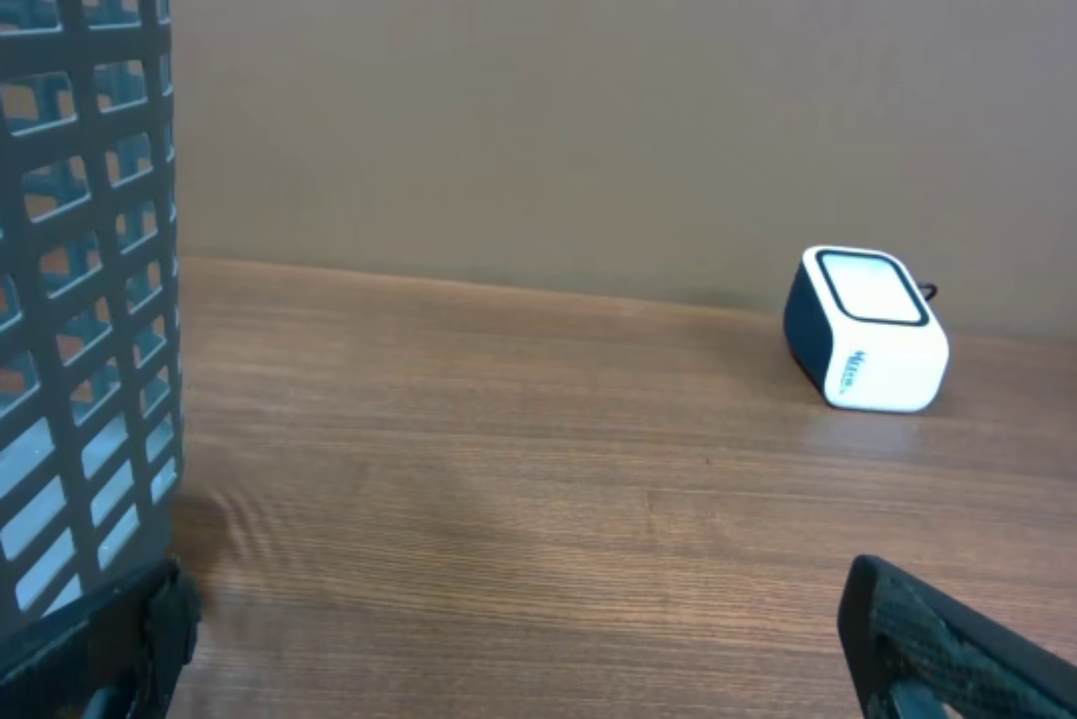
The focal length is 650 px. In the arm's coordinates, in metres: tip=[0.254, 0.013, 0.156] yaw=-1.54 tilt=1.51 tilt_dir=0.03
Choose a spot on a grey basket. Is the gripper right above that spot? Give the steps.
Grey basket: at (29, 409)
Where the gripper would land: below the picture
Gap right in the picture: about -0.134 m
Gap up in the picture: about 0.085 m
Picture right, in the arm's axes = (cos(yaw), sin(yaw)) = (cos(-1.54), sin(-1.54)) = (0.031, -1.000)
Picture up, in the arm's axes = (-sin(yaw), cos(yaw)) = (1.000, 0.031)
Move = gap right * picture right + gap up * picture up = -0.134 * (0.031, -1.000) + 0.085 * (1.000, 0.031) = (0.081, 0.137) m
Target = tip + move = (0.254, 0.013) + (0.081, 0.137) = (0.335, 0.150) m
Distance to move = sqrt(0.081^2 + 0.137^2) = 0.159 m
Lined up (within 0.02 m)? 0.159 >= 0.02, so no
